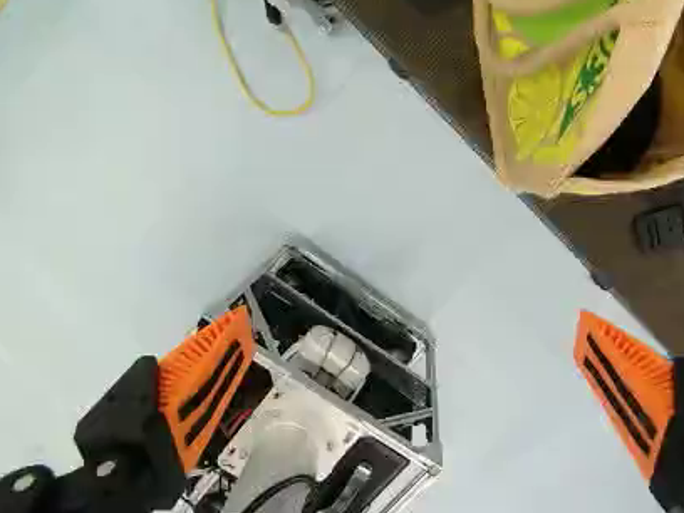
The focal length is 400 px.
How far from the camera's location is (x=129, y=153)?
128.3 centimetres

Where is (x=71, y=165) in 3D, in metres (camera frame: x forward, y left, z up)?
(1.327, 0.791, 0.274)

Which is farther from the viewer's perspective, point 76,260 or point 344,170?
point 76,260

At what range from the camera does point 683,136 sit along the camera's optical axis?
0.361m

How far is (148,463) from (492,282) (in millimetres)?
1185

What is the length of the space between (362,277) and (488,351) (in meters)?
0.478

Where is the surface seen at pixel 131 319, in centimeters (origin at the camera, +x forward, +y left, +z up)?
(146.0, 67.3, -20.2)

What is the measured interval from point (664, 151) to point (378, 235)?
867 millimetres

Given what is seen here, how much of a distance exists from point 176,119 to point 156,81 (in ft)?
0.370

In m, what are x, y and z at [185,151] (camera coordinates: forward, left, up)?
(1.253, 0.449, 0.307)

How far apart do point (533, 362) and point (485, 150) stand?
39.43 inches

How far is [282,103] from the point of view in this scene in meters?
1.153

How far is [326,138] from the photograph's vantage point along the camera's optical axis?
1159mm

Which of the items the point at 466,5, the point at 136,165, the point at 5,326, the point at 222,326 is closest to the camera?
the point at 222,326

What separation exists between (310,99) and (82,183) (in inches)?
29.17

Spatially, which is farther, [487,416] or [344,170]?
[487,416]

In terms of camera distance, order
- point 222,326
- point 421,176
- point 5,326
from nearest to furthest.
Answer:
point 222,326 → point 421,176 → point 5,326

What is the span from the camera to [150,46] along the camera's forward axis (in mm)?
1175

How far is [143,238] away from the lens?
136.3 centimetres

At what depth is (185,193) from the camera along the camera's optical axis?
1.293m

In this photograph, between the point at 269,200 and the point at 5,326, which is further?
the point at 5,326

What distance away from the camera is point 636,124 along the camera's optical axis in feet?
1.372

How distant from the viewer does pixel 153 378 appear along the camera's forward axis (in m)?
0.138
